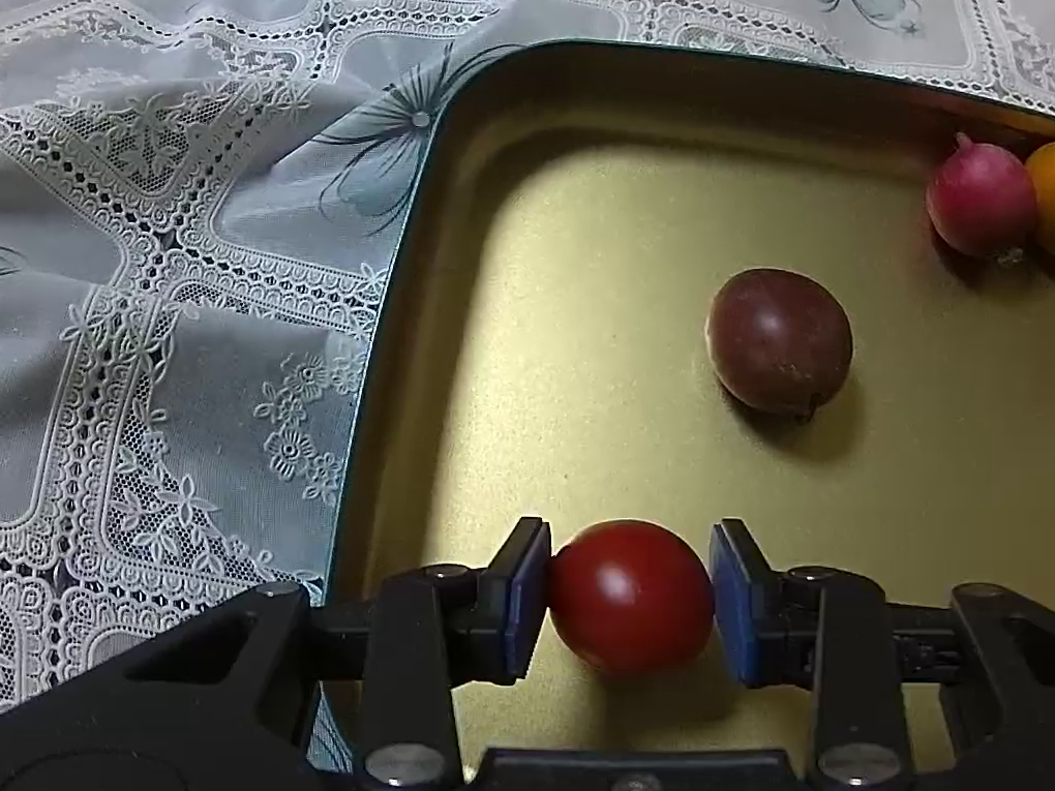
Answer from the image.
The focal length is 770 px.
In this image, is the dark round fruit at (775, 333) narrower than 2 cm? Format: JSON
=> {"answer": false}
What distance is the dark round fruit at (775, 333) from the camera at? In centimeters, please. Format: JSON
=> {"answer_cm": 19.1}
